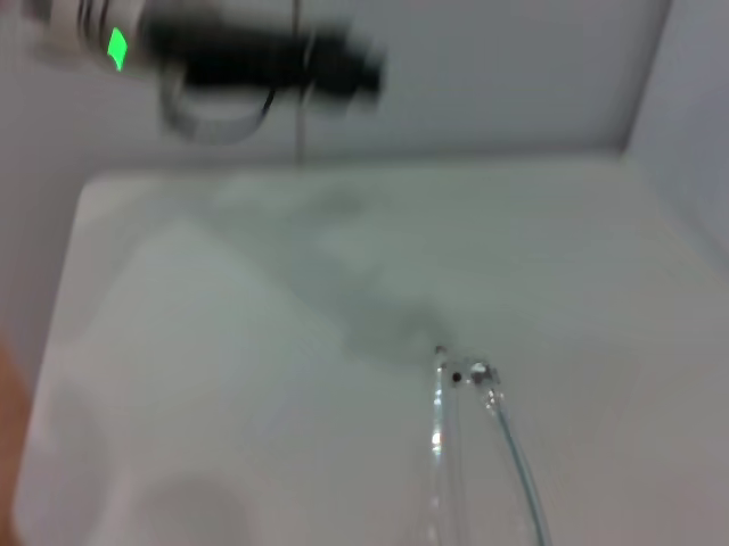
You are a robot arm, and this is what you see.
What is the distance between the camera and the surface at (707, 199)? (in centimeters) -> 67.1
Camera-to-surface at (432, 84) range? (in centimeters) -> 71.7
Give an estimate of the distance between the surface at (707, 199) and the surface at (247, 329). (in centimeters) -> 45.7
